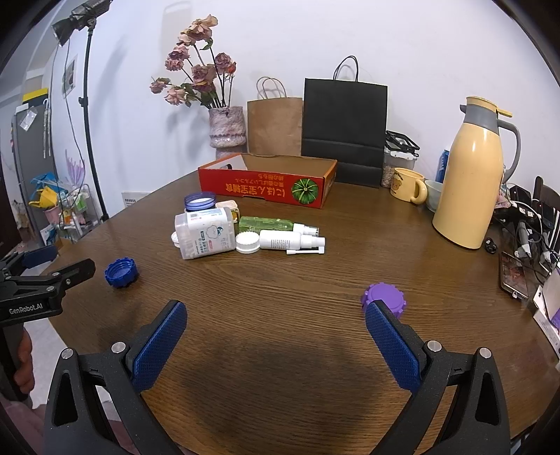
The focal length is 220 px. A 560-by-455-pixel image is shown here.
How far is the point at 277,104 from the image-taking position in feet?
2.002

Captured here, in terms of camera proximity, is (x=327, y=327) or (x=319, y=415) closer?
(x=319, y=415)

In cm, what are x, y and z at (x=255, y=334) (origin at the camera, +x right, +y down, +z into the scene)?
(-2.1, 9.7, 20.1)

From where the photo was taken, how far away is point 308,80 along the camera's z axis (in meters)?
0.507

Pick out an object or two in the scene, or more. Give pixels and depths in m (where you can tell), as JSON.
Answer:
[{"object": "purple cap", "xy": [384, 299]}, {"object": "white spray bottle", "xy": [292, 240], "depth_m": 0.309}, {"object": "big clear bottle", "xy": [205, 233]}, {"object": "green spray bottle", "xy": [273, 224], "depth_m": 0.336}, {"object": "red box", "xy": [263, 185], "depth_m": 0.470}]

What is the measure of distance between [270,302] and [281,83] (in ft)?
2.355

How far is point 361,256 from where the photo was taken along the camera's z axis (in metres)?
0.307

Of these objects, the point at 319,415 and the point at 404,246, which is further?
the point at 404,246

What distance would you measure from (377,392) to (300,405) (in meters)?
0.069

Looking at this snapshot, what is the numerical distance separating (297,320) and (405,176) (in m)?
0.491

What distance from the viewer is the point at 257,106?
0.642m

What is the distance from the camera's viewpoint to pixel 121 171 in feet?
3.407

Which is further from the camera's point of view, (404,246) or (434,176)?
(434,176)

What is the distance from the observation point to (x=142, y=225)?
401 millimetres

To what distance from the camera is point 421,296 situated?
22.9 centimetres

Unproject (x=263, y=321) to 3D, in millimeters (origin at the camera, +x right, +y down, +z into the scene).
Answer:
(-14, 88, 215)

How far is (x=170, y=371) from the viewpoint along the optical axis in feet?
0.510

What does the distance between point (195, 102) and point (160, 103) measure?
21.5cm
